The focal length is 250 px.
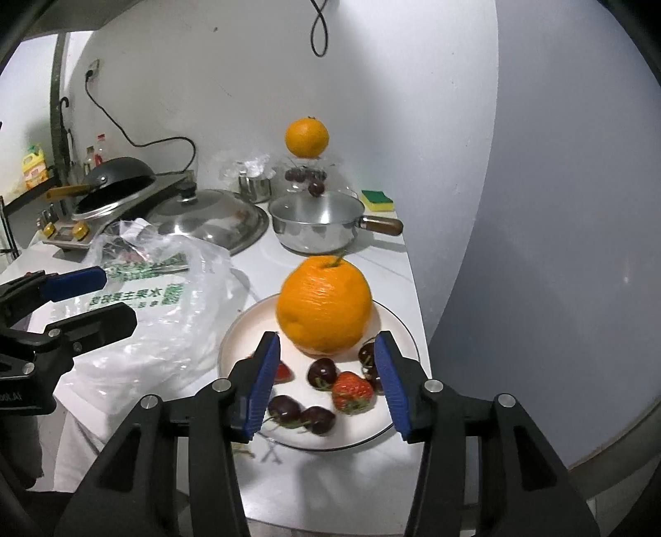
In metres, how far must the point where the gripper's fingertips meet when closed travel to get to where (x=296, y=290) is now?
0.10

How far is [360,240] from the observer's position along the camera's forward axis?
0.48 metres

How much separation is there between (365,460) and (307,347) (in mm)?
116

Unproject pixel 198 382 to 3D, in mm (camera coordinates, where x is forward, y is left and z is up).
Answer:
(220, 132, -114)

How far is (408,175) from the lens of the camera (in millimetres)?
632

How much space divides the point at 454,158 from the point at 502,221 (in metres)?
0.32

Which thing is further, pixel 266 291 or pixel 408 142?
pixel 408 142

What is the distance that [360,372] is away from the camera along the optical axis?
0.23 m

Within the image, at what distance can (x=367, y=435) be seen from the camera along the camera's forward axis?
0.16m

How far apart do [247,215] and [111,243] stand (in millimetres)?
277

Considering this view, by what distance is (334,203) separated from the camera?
0.46 m

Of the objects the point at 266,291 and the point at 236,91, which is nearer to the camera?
the point at 266,291

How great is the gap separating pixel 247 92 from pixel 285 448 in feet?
2.52

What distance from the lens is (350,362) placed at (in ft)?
0.80

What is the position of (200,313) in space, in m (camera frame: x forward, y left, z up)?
(0.242, 0.133, -0.045)

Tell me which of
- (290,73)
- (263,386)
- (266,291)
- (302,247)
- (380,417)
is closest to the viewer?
(263,386)

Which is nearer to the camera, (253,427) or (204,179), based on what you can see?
(253,427)

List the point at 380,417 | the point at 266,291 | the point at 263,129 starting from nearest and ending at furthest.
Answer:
the point at 380,417, the point at 266,291, the point at 263,129

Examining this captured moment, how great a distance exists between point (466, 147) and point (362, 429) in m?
0.69

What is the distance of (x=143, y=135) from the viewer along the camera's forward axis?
0.63 meters

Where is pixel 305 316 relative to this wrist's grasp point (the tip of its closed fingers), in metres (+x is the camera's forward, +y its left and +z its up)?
(0.080, 0.019, -0.001)

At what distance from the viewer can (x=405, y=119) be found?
0.55 metres

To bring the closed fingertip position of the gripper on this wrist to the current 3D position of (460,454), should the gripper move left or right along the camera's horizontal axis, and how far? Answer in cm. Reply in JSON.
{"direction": "right", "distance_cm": 3.3}

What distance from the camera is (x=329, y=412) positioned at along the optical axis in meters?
0.18

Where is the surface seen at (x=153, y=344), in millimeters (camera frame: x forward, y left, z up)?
(241, 203, -86)

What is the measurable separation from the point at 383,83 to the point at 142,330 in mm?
713

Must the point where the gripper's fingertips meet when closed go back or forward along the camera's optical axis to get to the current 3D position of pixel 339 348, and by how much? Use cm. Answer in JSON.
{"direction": "forward", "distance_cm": 9.2}
